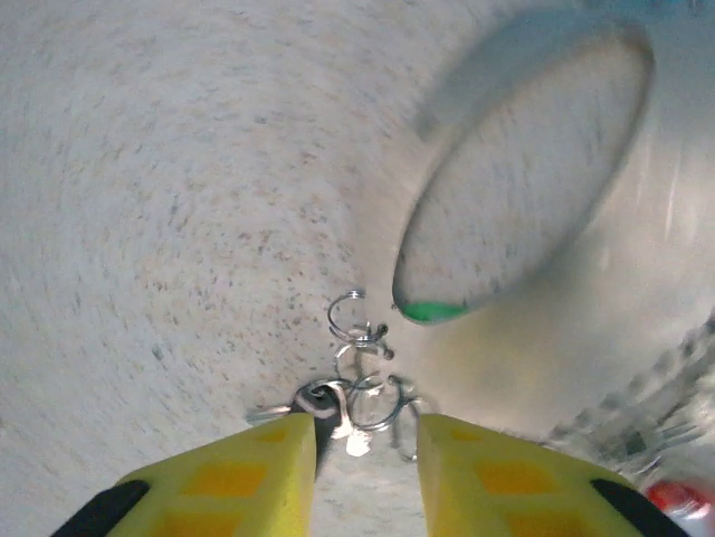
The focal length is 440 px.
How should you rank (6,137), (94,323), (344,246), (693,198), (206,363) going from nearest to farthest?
(693,198) → (344,246) → (206,363) → (94,323) → (6,137)

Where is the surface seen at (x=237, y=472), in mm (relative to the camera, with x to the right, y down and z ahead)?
(-20, 33, 71)

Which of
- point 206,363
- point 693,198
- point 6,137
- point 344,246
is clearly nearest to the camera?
point 693,198

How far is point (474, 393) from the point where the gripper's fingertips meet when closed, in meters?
0.080

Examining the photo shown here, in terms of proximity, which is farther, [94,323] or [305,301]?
[94,323]

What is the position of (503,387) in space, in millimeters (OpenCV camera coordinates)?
(52, 41, 157)

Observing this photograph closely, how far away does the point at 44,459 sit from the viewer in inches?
10.14

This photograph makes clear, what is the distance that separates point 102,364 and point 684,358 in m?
0.263

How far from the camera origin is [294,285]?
0.188 metres

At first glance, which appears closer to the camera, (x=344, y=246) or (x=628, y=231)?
(x=628, y=231)

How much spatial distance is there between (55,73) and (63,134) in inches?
1.38

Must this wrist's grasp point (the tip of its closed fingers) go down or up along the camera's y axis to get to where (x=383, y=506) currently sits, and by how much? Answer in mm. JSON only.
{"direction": "down", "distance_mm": 60}

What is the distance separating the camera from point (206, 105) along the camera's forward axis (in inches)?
8.00

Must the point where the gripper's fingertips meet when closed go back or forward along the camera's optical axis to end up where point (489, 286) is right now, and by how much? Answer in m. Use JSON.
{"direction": "forward", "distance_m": 0.065}

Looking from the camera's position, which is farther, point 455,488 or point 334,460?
point 334,460

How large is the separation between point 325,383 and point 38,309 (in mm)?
191

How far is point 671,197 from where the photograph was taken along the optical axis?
13.6 centimetres

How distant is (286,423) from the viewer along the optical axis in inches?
3.31

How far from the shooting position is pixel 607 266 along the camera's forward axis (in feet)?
0.470

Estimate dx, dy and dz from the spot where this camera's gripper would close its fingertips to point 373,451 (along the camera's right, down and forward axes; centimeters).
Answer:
(0.5, 3.8, 8.4)

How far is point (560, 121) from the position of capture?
0.147 m

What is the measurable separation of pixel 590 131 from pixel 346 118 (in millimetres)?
89

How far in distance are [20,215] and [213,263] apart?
5.83 inches

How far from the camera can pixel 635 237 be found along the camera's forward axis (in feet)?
0.459

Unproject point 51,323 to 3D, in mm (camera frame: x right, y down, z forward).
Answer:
(-178, 29, 251)

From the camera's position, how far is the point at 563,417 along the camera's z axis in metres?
0.150
